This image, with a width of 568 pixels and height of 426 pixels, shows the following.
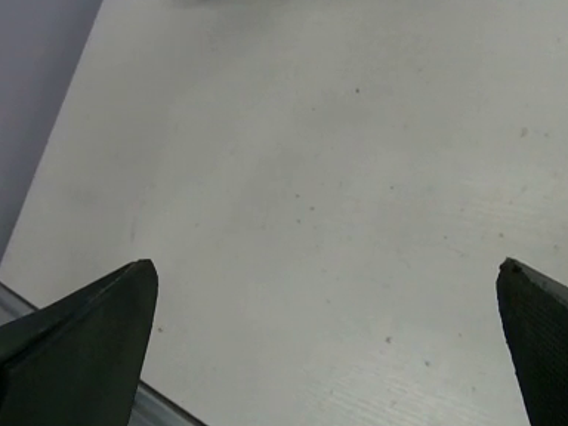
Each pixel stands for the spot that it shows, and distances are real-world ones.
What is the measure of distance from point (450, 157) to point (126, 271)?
11.87 inches

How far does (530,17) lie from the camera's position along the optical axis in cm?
37.5

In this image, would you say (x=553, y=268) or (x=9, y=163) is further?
(x=9, y=163)

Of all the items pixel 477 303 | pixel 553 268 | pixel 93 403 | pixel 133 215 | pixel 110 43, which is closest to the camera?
pixel 93 403

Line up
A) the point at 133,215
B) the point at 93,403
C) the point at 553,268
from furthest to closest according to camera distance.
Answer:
the point at 133,215 → the point at 553,268 → the point at 93,403

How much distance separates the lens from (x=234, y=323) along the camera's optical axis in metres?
0.483

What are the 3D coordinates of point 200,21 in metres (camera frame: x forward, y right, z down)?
(0.635, -0.091, -0.210)

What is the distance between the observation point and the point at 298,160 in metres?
0.483

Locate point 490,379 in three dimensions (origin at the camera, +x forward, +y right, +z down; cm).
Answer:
(33.5, 12.1, 9.7)

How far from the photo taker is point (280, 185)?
0.489 m

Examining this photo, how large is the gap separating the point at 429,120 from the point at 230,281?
215 mm

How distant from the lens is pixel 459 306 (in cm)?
35.9

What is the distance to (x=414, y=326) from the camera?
0.375 metres

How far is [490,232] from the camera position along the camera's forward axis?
35.7 centimetres

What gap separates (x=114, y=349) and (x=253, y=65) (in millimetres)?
463

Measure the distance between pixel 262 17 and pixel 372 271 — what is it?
0.293 metres

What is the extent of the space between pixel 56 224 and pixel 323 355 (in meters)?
0.437

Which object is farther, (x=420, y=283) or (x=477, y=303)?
(x=420, y=283)

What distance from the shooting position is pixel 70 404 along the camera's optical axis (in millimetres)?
103

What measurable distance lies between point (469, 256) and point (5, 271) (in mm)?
634

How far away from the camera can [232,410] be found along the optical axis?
0.461 m

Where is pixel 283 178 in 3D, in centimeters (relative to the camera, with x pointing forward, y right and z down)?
(48.9, 0.0, -2.9)

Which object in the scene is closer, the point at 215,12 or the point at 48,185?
the point at 215,12
